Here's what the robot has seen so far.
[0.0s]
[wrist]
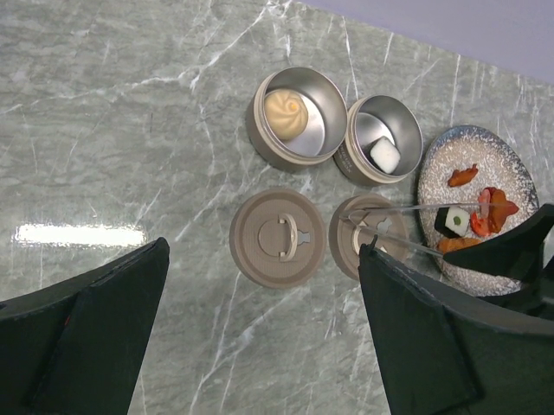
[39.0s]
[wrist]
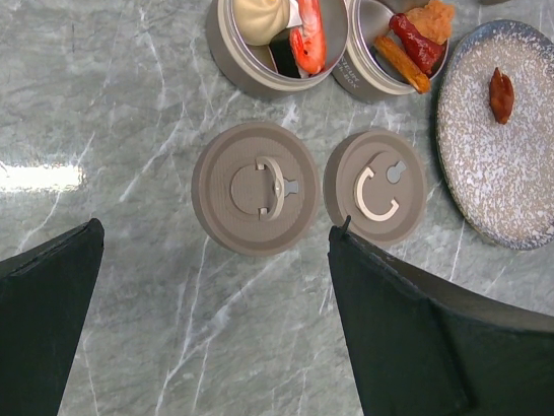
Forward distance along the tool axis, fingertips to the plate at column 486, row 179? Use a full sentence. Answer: To be level with the plate at column 486, row 179, the gripper must still advance 22.0cm.
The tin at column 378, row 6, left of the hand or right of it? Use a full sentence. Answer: Aligning the TCP with the tin at column 378, row 6 requires a shift to the right.
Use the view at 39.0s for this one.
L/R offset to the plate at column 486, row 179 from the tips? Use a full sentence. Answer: Seen from the wrist camera, the plate at column 486, row 179 is offset from the fingertips by 30.2cm to the right.
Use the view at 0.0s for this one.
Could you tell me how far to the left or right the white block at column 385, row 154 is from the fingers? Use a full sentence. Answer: In the left-right direction, the white block at column 385, row 154 is displaced from the claw by 14.7cm to the right.
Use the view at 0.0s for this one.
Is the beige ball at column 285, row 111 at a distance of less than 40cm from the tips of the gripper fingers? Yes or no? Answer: yes
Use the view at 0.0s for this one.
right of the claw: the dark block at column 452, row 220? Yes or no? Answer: yes
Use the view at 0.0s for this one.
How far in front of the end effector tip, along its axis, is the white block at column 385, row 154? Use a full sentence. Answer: Along the tool axis, the white block at column 385, row 154 sits beyond the tool tip by 26.0cm.
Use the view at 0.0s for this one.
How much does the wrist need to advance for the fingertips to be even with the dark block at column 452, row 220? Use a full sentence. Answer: Measured along the approach axis, the fingertips are short of the dark block at column 452, row 220 by 21.5cm.
